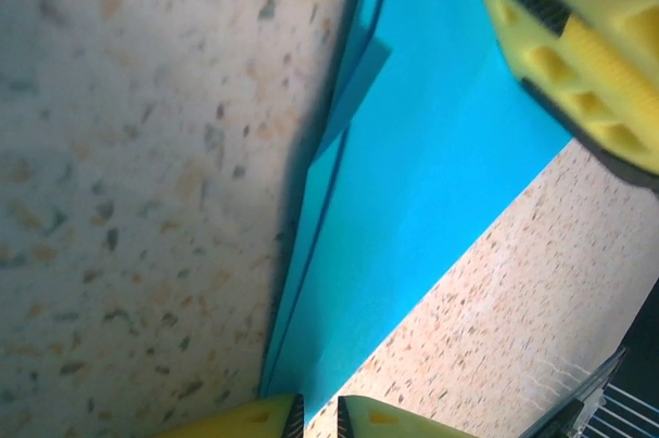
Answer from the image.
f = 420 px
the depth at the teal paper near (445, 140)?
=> 3.5 inches
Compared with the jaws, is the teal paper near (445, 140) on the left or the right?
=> right
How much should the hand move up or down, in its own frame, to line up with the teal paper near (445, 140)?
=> up: 2.2 inches
